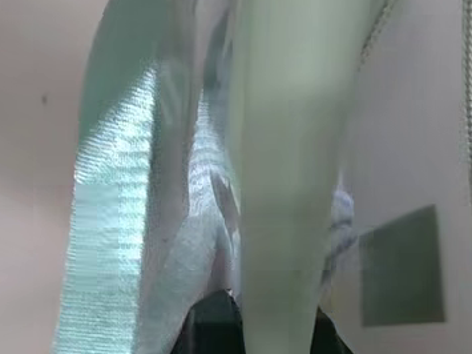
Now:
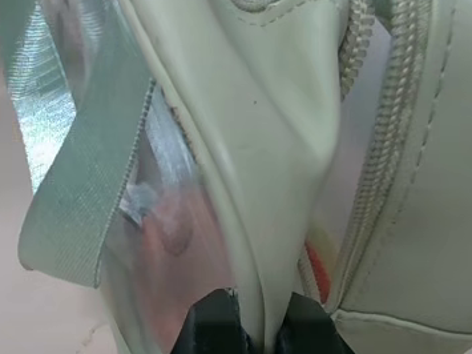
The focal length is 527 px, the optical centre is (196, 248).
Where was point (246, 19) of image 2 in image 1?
out of view
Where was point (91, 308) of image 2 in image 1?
[42, 346]
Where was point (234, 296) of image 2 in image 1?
on the gripper
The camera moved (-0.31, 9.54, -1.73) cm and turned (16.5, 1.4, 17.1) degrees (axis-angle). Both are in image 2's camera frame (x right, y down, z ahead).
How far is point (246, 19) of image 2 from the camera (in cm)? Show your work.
Same point in image 1: out of view, so can't triangulate
Estimated depth ≈ 9.1 cm
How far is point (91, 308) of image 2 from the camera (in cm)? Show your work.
Same point in image 1: (42, 346)
Lens distortion: small
Without the rotation = (42, 346) rotated by (-16.5, -1.4, -17.1) degrees = (74, 567)
Parallax in y = 567 − 308 = 259 px
Pixels from centre = 567 − 248 = 319 px
Depth = (focal length × move down − pixels from centre × move ahead) ÷ parallax = (527 × 9.54 − 319 × (-1.73)) ÷ 259 = (5027.58 − (-551.87)) ÷ 259 = 5579.45 ÷ 259 = 21.5 cm
